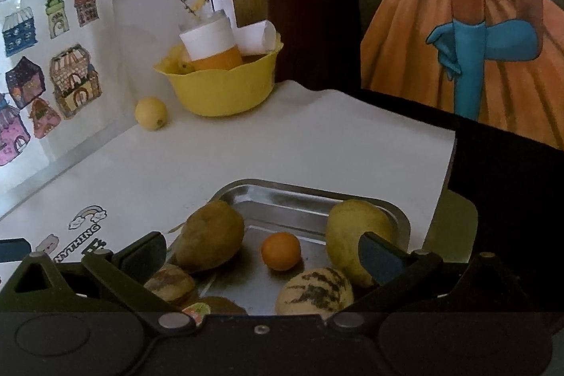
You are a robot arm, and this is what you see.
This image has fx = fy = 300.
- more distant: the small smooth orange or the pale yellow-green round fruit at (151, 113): The pale yellow-green round fruit.
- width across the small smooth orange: 3 centimetres.
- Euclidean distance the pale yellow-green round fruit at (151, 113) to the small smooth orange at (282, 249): 34 centimetres.
